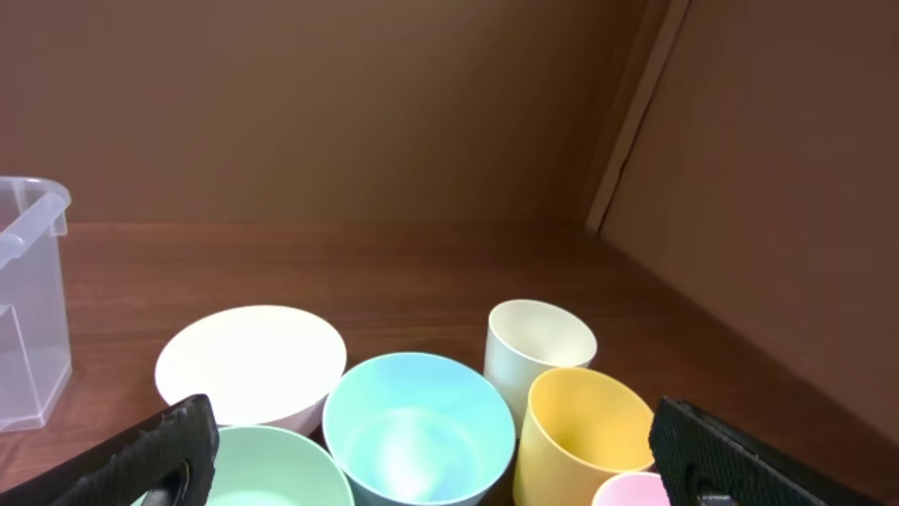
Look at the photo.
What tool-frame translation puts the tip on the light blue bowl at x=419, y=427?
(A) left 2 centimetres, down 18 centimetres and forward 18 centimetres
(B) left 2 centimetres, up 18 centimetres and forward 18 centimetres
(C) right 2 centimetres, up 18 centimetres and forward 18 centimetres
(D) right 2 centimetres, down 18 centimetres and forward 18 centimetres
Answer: A
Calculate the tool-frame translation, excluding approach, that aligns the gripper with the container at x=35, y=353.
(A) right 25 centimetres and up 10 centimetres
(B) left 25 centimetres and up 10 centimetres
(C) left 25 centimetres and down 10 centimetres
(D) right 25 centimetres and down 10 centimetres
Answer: C
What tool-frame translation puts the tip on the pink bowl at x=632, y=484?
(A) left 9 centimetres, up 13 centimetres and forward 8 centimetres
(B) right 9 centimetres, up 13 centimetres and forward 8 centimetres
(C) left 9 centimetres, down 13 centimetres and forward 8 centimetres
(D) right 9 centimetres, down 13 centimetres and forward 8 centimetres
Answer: D
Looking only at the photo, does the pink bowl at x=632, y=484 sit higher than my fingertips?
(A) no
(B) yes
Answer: A
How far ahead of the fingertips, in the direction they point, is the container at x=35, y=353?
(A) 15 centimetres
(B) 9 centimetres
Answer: A
